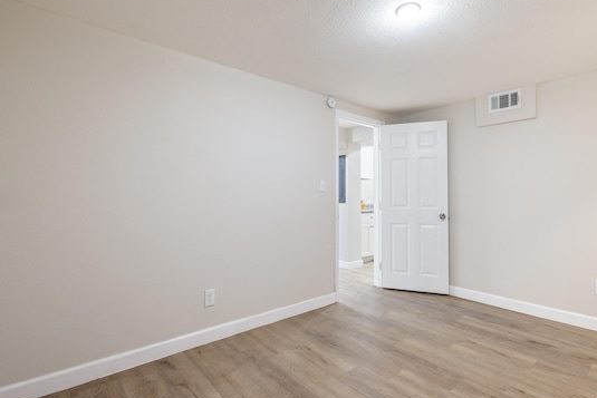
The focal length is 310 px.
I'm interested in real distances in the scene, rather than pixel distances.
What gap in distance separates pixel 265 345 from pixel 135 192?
150 centimetres

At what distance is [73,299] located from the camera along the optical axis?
200 cm

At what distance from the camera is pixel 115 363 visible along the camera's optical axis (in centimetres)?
211

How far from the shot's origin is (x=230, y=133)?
2.68 meters

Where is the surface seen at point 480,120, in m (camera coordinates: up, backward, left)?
(0.87, -3.27, -2.03)

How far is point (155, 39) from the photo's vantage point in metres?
2.26

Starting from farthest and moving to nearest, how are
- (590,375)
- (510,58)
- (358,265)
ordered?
(358,265)
(510,58)
(590,375)

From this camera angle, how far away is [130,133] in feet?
7.29

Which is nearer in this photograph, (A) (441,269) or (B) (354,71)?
(B) (354,71)

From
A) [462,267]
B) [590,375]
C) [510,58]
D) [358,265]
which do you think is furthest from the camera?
[358,265]

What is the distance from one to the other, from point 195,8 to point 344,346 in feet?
8.28

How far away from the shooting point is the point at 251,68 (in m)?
2.69

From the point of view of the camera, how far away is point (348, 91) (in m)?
3.22

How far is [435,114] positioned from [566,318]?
2.56 metres

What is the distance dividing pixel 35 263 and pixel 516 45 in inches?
136

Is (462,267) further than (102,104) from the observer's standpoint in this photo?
Yes

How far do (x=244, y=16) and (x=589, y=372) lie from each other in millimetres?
3194

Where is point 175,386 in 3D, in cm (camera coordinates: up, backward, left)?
(-116, -194, 75)

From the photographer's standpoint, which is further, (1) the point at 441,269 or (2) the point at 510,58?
(1) the point at 441,269

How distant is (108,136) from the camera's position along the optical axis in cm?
215

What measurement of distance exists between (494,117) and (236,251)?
299 centimetres

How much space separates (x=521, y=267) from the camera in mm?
2973

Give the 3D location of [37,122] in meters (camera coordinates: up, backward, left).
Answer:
(0.45, -1.93, 1.52)
